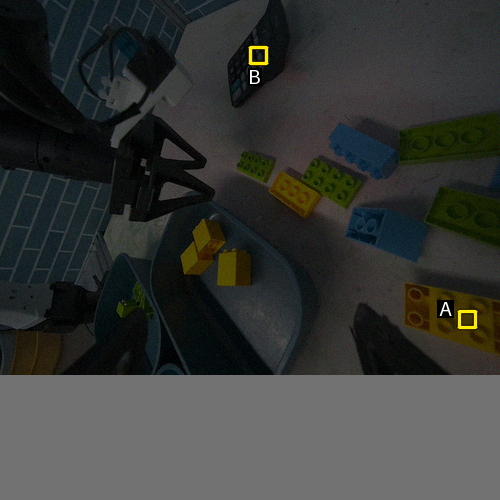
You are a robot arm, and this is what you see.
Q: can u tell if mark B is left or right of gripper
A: Right
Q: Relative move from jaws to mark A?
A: 15.4 cm to the right, then 4.8 cm down, then 3.0 cm forward
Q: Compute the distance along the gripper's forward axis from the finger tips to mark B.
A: About 35.6 cm
